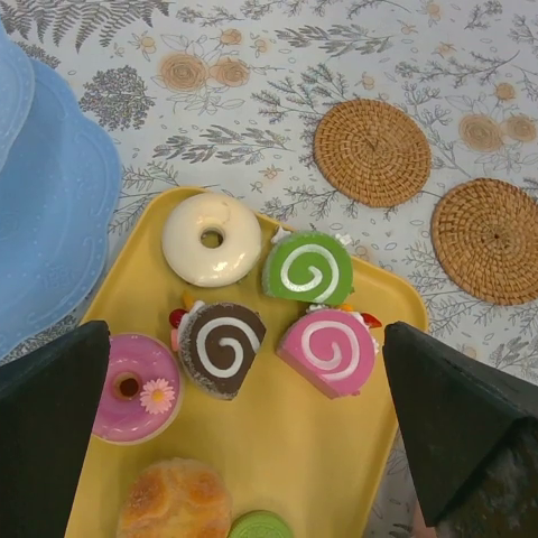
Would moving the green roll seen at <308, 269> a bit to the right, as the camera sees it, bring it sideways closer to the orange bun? no
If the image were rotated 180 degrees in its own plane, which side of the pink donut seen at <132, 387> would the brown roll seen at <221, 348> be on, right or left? left
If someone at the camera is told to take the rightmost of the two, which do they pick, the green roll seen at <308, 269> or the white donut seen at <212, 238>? the green roll
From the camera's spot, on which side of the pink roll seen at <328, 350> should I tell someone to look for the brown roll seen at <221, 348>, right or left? left
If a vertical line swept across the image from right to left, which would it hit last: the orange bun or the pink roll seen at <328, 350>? the orange bun
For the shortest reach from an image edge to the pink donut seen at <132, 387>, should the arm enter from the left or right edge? left
